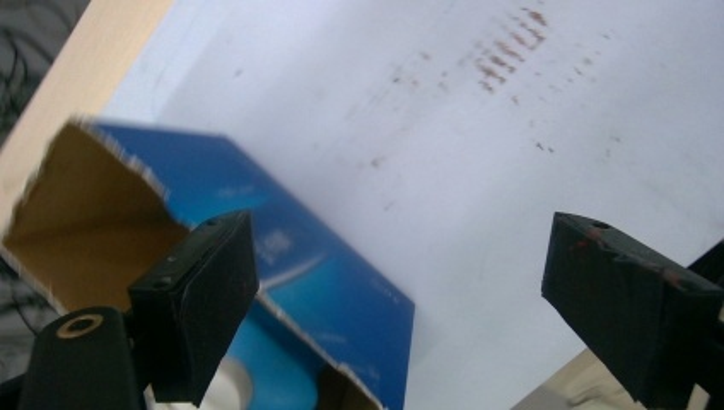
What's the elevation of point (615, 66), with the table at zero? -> Roughly 0 mm.
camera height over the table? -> Roughly 342 mm.
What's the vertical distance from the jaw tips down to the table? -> Roughly 231 mm.
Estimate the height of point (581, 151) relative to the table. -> Roughly 0 mm.
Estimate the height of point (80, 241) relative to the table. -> Roughly 113 mm.
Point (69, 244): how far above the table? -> Roughly 122 mm.
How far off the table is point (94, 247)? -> Roughly 109 mm.
